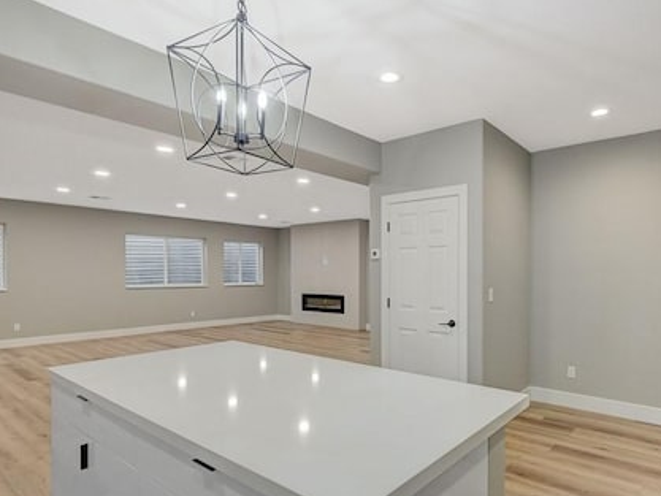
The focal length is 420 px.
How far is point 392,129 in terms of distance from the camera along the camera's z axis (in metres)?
3.66

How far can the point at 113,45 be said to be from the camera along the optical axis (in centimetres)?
249

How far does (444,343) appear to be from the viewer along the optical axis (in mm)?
3442

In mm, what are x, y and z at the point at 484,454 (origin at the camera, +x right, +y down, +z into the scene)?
(502, 670, 1244)

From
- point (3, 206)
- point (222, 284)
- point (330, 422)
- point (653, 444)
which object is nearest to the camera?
point (330, 422)

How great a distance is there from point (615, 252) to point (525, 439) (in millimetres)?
1934

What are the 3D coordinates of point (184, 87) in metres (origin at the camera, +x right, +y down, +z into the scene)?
(-0.86, -0.97, 2.82)

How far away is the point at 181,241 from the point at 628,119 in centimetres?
922

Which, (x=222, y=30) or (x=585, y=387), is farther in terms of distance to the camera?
(x=585, y=387)

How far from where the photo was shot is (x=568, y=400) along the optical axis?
3.72 m

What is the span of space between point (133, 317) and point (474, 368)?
8013mm

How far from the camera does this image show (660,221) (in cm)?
332

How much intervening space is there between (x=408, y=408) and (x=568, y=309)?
127 inches

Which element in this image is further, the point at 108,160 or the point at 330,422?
the point at 108,160

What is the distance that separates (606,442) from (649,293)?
1.40 m

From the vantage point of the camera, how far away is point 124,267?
930cm

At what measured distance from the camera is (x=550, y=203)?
3.99 metres

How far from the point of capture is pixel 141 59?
2589 millimetres

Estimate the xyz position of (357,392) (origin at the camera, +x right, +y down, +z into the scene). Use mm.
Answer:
(115, 569, 1592)

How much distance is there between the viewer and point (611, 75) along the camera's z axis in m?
2.47

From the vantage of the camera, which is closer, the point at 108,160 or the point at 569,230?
the point at 569,230

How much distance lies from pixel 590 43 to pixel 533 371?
309cm

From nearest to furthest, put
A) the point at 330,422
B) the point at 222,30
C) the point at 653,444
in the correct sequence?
the point at 330,422 < the point at 222,30 < the point at 653,444
